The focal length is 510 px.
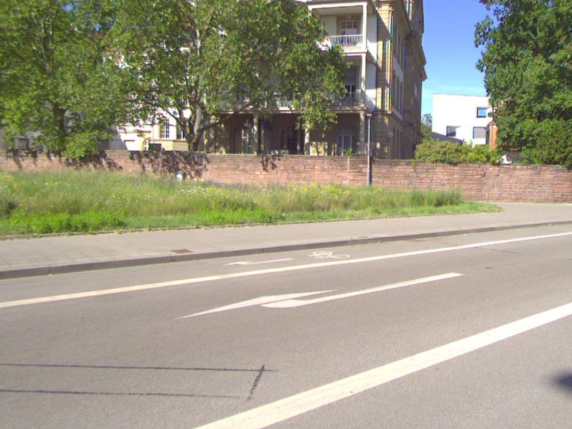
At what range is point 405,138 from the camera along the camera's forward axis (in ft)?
170

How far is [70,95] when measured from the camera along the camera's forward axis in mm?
28754

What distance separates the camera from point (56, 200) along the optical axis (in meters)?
12.6

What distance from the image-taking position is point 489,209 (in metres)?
20.9

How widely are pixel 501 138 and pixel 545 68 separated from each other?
80.0 ft

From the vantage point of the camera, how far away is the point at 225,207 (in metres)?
15.3

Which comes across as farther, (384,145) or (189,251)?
(384,145)

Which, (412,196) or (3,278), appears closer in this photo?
(3,278)

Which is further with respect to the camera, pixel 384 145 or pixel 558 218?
pixel 384 145

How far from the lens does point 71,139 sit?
34672mm

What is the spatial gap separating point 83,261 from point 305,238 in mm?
4946

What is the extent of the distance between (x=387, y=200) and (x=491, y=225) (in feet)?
15.7

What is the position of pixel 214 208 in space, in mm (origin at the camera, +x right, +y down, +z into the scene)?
(-1947, -172, 14319)

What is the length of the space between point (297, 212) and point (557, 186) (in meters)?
22.6

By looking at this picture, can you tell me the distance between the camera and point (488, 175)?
2967 cm

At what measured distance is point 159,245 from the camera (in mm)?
10338

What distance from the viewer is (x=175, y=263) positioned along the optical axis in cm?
917

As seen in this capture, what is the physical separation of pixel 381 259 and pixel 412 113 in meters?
44.8

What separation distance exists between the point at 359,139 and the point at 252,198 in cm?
2735

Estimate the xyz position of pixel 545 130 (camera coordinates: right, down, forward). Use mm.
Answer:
(16625, -5144, 31709)

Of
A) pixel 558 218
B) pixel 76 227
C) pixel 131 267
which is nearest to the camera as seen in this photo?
pixel 131 267

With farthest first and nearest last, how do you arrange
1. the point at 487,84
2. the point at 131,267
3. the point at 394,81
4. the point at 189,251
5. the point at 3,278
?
the point at 394,81 > the point at 487,84 > the point at 189,251 > the point at 131,267 > the point at 3,278

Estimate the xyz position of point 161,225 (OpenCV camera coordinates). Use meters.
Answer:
(-2.94, 0.25, 12.52)
